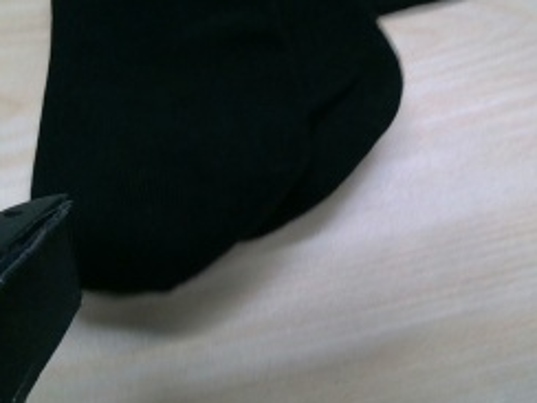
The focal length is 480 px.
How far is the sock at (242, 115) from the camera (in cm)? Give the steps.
True span ~ 11.0 cm
Opposite edges: (46, 95), (383, 131)
Span in pixels = sqrt((383 - 46)**2 + (131 - 95)**2) = 339 px
Depth = focal length * true span / span in pixels = 480 * 11.0 / 339 = 15.6 cm
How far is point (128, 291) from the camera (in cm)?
12.7
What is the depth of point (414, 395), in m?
0.118
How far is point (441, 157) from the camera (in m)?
0.150
